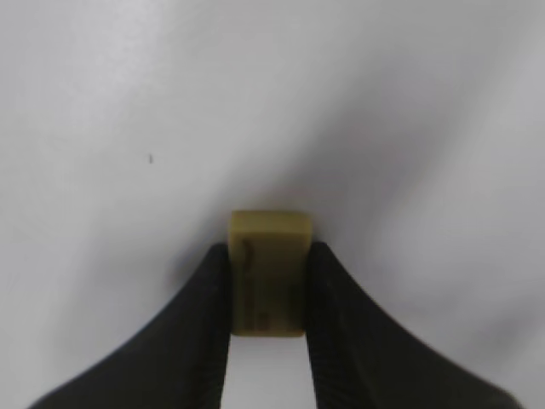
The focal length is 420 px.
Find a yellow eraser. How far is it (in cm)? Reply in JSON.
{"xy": [269, 242], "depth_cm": 10.5}
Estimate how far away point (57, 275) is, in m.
0.121
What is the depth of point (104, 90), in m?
0.101
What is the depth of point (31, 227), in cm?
11.5
